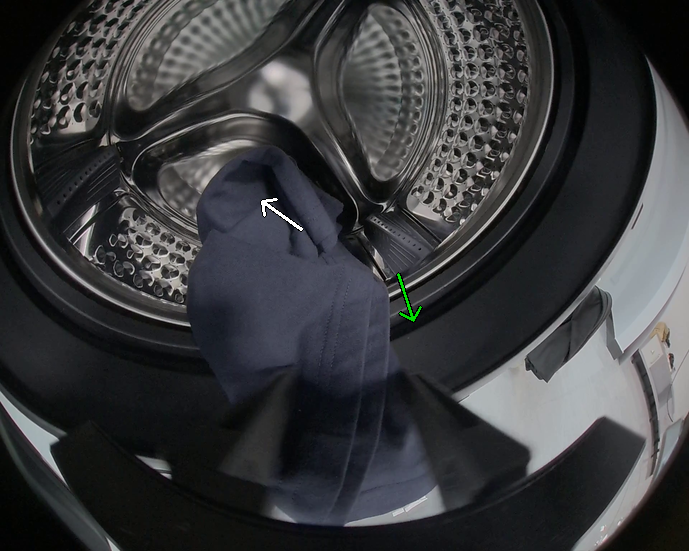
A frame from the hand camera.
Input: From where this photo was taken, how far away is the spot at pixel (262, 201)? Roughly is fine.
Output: Looks like 5 inches.
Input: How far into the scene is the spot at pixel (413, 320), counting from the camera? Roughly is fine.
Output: It's roughly 5 inches from the lens.
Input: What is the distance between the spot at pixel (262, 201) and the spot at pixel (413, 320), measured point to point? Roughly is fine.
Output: roughly 5 inches
